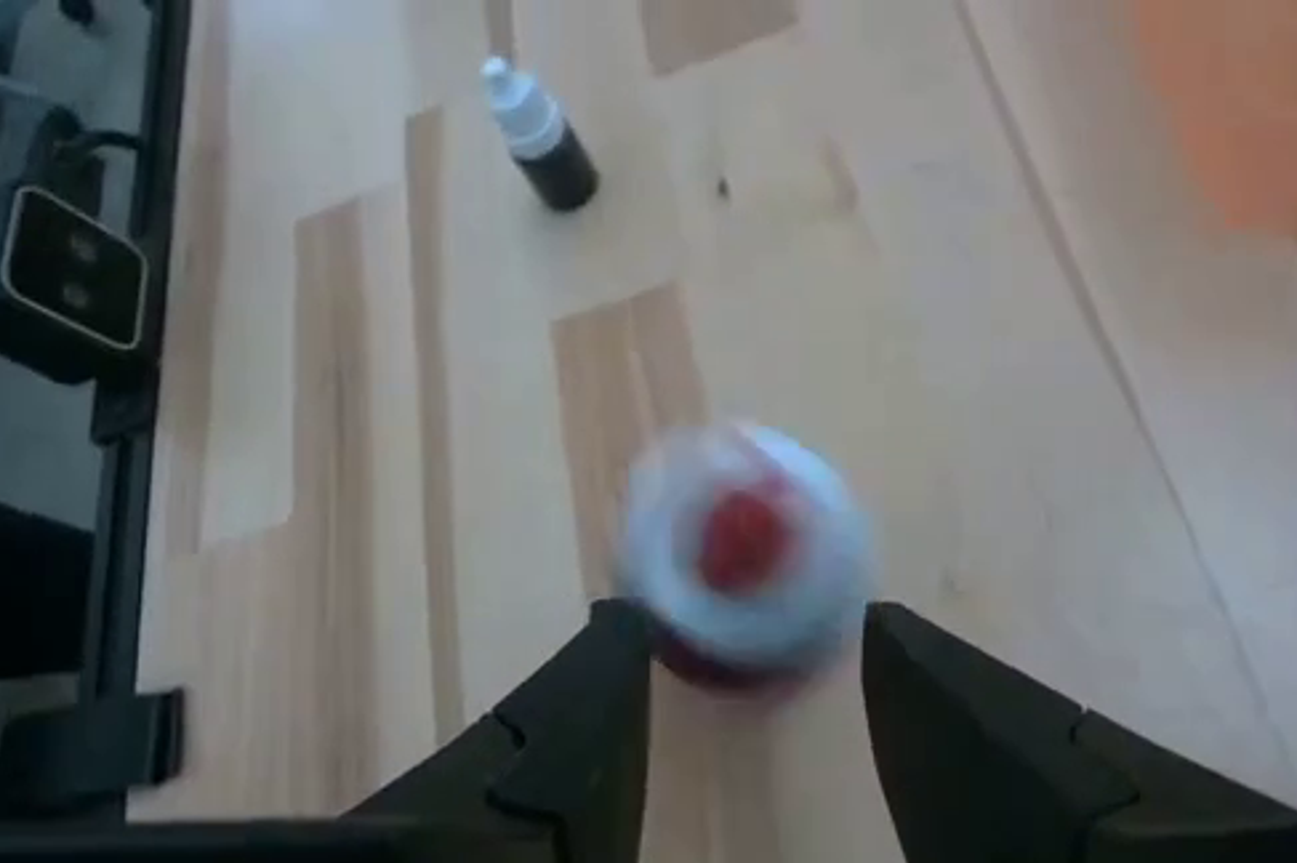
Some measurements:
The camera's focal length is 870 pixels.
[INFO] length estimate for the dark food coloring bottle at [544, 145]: 0.045 metres
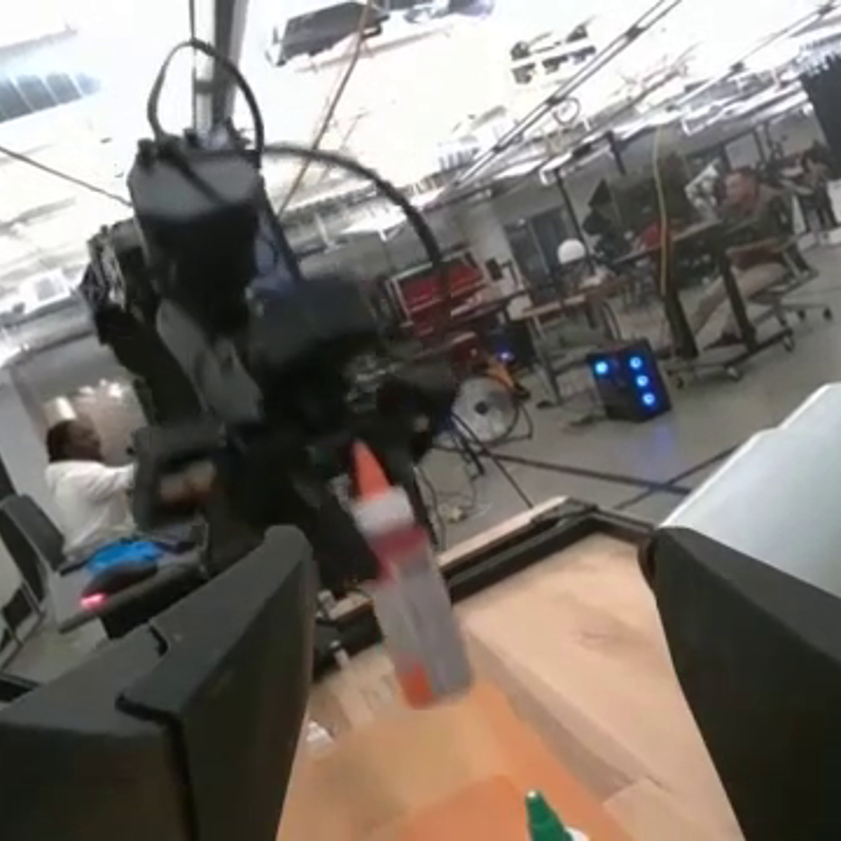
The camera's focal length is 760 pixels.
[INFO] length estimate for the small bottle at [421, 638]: 0.125 metres
